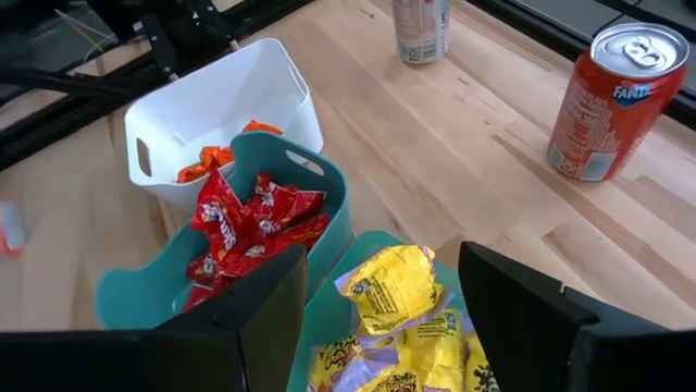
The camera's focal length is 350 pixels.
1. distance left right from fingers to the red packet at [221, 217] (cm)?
13.2 cm to the left.
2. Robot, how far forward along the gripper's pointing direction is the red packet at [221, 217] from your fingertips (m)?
0.197 m.
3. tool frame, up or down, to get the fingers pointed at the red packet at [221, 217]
Down.
